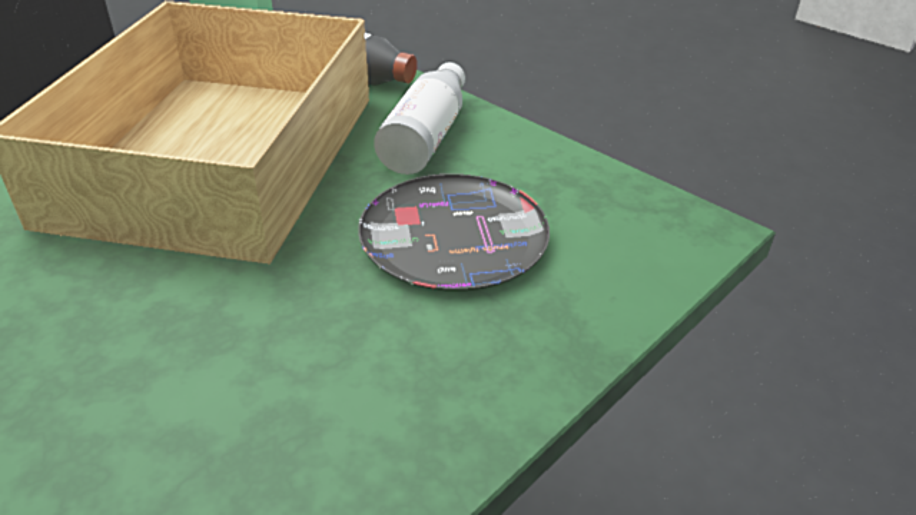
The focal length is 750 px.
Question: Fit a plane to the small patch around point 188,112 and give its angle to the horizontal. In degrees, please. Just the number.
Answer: 0

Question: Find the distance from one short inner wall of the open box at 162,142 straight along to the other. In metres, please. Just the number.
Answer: 0.277

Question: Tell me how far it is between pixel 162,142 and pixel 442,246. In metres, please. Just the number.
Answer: 0.314

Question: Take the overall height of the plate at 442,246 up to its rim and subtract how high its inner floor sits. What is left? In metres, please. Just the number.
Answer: 0.010

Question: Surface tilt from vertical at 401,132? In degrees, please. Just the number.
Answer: 1

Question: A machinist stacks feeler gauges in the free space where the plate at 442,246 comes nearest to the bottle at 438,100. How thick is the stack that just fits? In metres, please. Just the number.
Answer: 0.014

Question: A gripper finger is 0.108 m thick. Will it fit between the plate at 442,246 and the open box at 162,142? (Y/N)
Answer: N.

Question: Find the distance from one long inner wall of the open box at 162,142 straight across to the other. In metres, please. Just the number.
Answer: 0.207

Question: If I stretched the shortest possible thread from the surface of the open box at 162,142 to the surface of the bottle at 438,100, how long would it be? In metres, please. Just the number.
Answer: 0.043

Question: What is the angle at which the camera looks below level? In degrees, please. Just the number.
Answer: 39

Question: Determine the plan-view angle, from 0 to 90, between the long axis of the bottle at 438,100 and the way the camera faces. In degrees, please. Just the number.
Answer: 15

